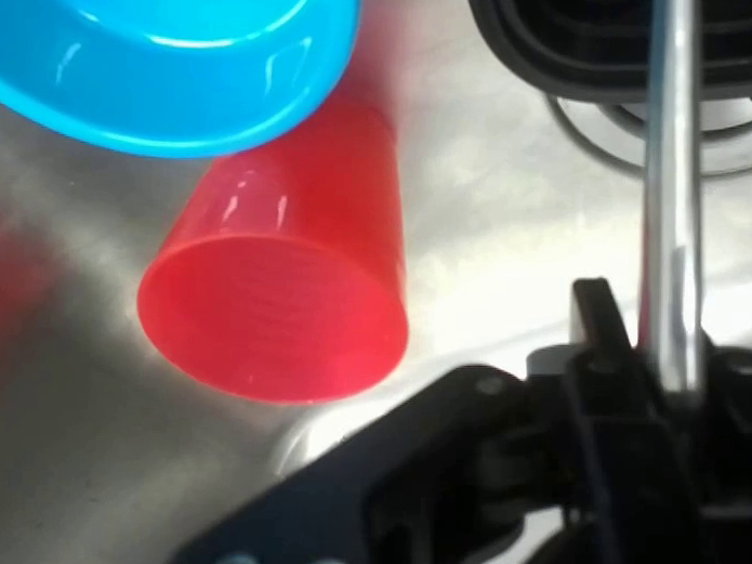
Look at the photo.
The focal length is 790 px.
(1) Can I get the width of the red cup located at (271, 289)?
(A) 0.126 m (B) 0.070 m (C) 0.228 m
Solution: (B) 0.070 m
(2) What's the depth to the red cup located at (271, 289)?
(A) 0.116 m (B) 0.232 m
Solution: (B) 0.232 m
